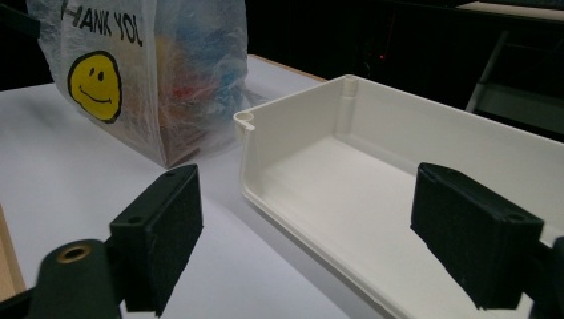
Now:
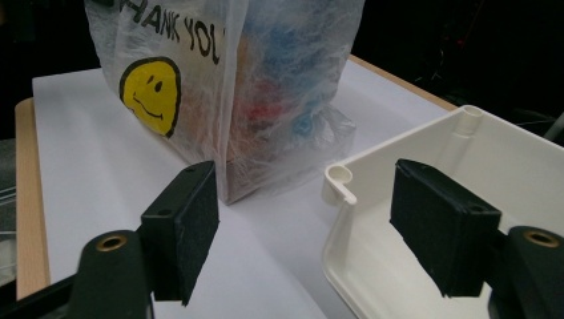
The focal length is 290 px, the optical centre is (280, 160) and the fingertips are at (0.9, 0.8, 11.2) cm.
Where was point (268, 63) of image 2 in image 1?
[179, 40]
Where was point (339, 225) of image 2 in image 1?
[246, 150]
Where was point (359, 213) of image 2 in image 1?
[274, 161]
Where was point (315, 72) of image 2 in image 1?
[219, 47]
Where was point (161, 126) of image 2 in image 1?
[109, 109]
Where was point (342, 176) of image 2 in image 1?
[246, 117]
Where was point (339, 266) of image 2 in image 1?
[257, 190]
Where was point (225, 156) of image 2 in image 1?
[157, 119]
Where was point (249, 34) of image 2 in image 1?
[161, 20]
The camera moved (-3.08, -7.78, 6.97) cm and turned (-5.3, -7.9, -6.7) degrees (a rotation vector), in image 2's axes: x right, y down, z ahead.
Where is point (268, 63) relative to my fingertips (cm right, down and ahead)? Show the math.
Match in image 1: (179, 40)
Lens distortion: small
Corrected for the turn = (179, 40) rotated by (5.3, 7.9, 6.7) degrees = (235, 3)
Parallax in y = 3 - 63 = -60 px
Pixels from centre = 3 - 160 = -157 px
Depth = (focal length · move down - pixels from centre · move ahead) / parallax = (290 · (-7.78) - (-157) · 6.97) / (-60) = (-2256.2 - (-1094.29)) / (-60) = -1161.91 / (-60) = 19.4 cm
Right of the camera = (x - centre x) · depth / focal length = (268 - 280) · 19.4 / 290 = -0.8 cm
Down from the camera = (y - centre y) · depth / focal length = (63 - 160) · 19.4 / 290 = -6.5 cm
Offset = (right, down, depth) - fingertips = (-0.8, -6.5, 19.4) - (0.9, 0.8, 11.2) = (-1.7, -7.3, 8.2) cm
Between the fingers? no
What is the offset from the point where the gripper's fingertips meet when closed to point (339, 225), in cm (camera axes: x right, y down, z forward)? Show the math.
Match in image 1: (246, 150)
Lens distortion: small
Corrected for the turn = (246, 150) rotated by (5.3, 7.9, 6.7) degrees = (289, 122)
Parallax in y = 122 - 225 = -103 px
Pixels from centre = 122 - 160 = -38 px
Depth = (focal length · move down - pixels from centre · move ahead) / parallax = (290 · (-7.78) - (-38) · 6.97) / (-103) = (-2256.2 - (-264.86)) / (-103) = -1991.34 / (-103) = 19.3 cm
Right of the camera = (x - centre x) · depth / focal length = (339 - 280) · 19.3 / 290 = 3.9 cm
Down from the camera = (y - centre y) · depth / focal length = (225 - 160) · 19.3 / 290 = 4.3 cm
Offset = (right, down, depth) - fingertips = (3.9, 4.3, 19.3) - (0.9, 0.8, 11.2) = (3.0, 3.5, 8.1) cm
Between the fingers? no
